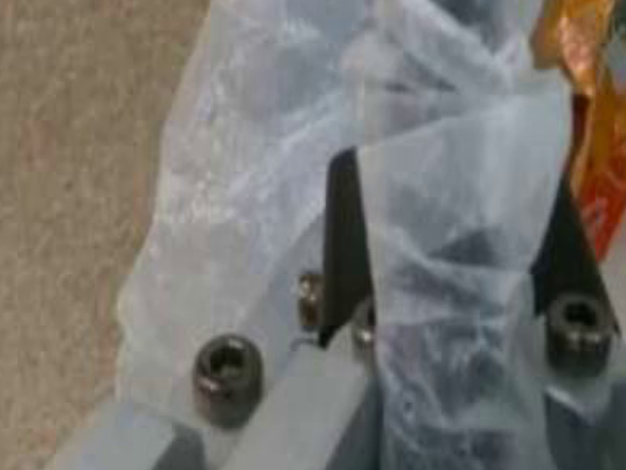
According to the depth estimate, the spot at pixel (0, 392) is 323 mm from the camera.
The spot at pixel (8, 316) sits 328 mm from the camera.
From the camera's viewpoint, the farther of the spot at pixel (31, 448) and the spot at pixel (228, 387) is the spot at pixel (31, 448).
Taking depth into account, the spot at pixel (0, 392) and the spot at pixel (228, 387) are 257 mm apart.
